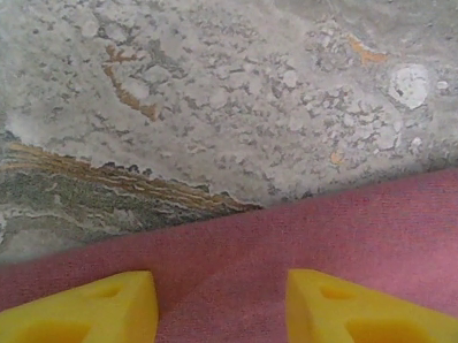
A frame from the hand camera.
1. Quick sanity check: is the maroon cloth at (413, 216) closer than 80 mm to the end effector tips? Reply YES or NO.
YES
